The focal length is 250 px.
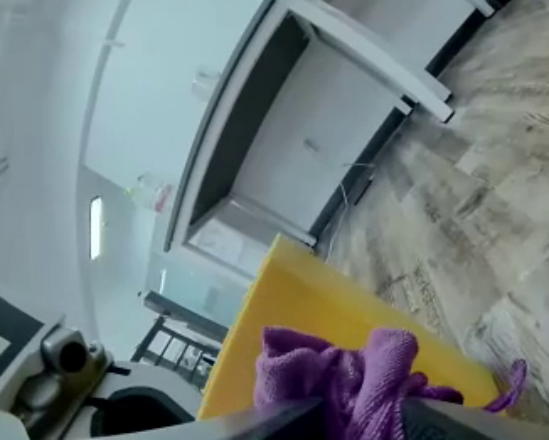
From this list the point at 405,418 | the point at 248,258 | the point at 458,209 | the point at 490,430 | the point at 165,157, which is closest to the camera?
the point at 490,430

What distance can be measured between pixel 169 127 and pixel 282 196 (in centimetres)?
93.6

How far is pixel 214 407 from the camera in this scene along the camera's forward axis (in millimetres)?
101

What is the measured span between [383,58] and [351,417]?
978 millimetres

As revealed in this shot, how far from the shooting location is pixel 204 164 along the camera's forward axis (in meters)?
1.091

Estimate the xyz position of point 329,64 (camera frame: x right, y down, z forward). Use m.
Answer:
(0.266, -0.929, 1.441)

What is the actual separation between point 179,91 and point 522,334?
206.8 cm

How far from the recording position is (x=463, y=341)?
0.254 meters

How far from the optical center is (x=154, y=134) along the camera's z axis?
1.911 meters

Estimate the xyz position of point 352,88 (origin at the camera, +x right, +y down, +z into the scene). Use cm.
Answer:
(42.0, -81.0, 146.1)

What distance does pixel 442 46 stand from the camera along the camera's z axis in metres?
1.206

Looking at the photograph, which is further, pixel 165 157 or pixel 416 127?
pixel 165 157

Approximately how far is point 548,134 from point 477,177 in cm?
17.1

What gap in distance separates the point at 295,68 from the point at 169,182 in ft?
3.557

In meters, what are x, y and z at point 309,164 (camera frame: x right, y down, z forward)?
(0.217, -0.374, 1.725)

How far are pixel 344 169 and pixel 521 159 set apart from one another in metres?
1.369

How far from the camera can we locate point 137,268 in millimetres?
3188

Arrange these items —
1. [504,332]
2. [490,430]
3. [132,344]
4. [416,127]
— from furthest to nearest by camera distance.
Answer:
[132,344] → [416,127] → [504,332] → [490,430]

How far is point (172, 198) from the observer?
1.793 meters

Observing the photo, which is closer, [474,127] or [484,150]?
[484,150]

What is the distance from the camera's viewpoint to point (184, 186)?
44.82 inches

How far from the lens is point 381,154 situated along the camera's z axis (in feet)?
4.798

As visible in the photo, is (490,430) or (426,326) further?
(426,326)
